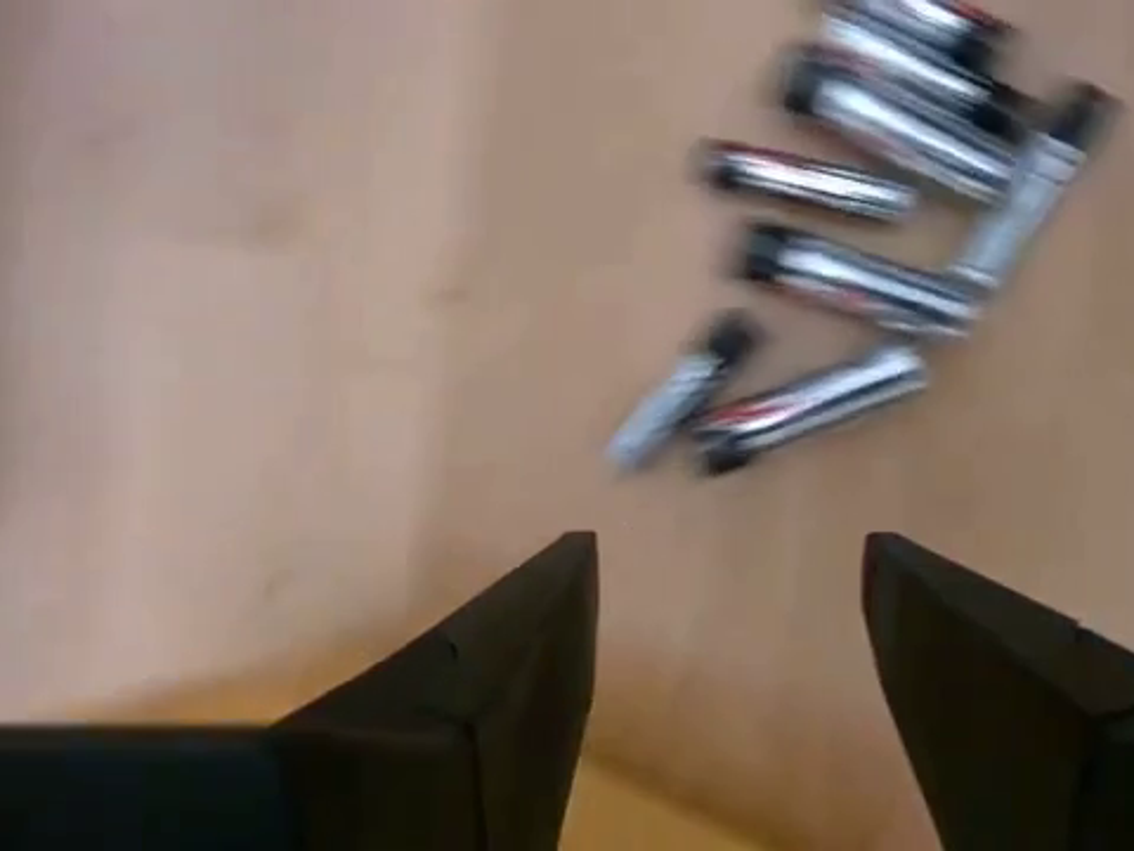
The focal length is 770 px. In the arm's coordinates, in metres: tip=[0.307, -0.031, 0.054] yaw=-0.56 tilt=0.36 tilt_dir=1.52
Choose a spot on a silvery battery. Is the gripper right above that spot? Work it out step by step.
Silvery battery: pixel (743, 429)
Going straight down, the gripper lands at: (774, 508)
Gap right in the image ≈ -0.006 m
Gap up in the image ≈ 0.019 m
Image right, in the arm's axes = (cos(yaw), sin(yaw)) = (cos(-0.56), sin(-0.56)) = (0.847, -0.531)
Image up, in the arm's axes = (-sin(yaw), cos(yaw)) = (0.531, 0.847)
Move = gap right * image right + gap up * image up = -0.006 * (0.847, -0.531) + 0.019 * (0.531, 0.847) = (0.005, 0.019) m
New position = tip + move = (0.307, -0.031) + (0.005, 0.019) = (0.312, -0.012) m
Length of the move = sqrt(0.005^2 + 0.019^2) = 0.01965 m
Lined up (within 0.02 m)? 0.01965 < 0.02, so yes
